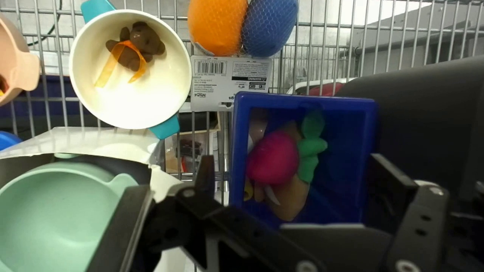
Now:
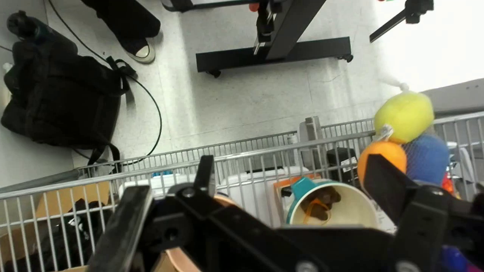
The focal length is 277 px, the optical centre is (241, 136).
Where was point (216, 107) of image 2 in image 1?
out of view
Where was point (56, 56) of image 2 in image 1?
out of view
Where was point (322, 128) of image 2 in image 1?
hidden
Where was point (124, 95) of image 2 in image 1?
out of view
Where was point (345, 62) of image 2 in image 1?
out of view
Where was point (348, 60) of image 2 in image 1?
out of view
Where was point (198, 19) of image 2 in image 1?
out of view
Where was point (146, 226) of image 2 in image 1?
on the gripper
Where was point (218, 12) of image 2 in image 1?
out of view
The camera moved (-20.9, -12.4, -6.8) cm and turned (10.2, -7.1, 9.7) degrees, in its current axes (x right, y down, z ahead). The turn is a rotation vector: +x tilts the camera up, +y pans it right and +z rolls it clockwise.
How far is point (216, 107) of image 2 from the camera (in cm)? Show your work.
Match in image 1: out of view, so can't triangulate
Estimated depth ≈ 113.0 cm
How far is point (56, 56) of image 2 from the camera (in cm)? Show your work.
Match in image 1: out of view, so can't triangulate
Estimated depth ≈ 74.5 cm
